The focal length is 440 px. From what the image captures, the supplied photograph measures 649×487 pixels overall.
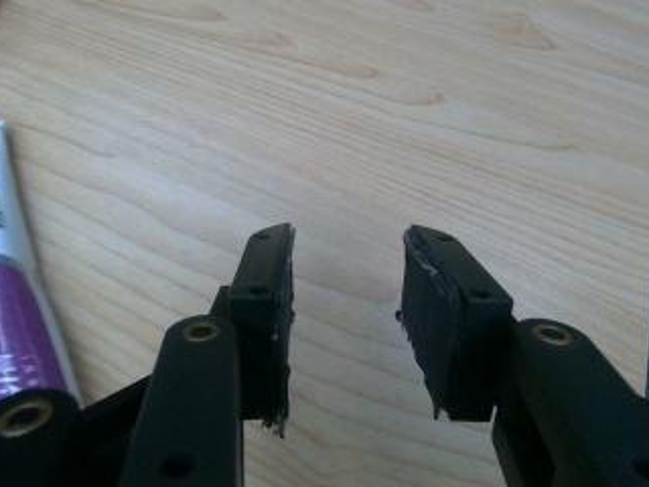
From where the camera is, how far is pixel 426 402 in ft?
0.508

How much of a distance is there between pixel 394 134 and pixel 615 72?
0.424 feet

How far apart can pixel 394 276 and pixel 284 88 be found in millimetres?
102

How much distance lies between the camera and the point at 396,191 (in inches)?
7.41

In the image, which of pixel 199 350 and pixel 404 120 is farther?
pixel 404 120

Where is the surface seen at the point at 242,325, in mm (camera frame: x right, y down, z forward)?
(-14, 14, 75)

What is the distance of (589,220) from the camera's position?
0.193 m

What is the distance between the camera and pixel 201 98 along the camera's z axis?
0.197 meters

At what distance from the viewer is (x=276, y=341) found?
7.7 centimetres

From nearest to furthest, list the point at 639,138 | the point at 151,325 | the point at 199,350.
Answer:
the point at 199,350, the point at 151,325, the point at 639,138

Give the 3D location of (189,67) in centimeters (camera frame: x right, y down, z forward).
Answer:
(-6.3, -8.2, 20.3)

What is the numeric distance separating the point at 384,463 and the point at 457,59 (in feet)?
0.619

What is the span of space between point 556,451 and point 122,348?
0.449ft

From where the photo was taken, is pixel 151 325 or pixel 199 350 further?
pixel 151 325

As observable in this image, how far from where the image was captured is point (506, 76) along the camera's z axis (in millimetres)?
223

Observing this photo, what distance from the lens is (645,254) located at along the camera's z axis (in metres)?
0.190

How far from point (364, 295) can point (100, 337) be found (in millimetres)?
96

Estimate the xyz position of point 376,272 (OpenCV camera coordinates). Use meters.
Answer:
(0.020, 0.011, 0.172)

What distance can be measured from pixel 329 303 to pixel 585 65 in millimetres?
187

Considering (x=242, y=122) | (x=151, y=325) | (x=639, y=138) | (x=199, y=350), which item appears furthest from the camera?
(x=639, y=138)

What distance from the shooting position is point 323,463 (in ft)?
0.469

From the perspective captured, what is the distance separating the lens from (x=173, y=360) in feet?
0.209

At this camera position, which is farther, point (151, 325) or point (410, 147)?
point (410, 147)
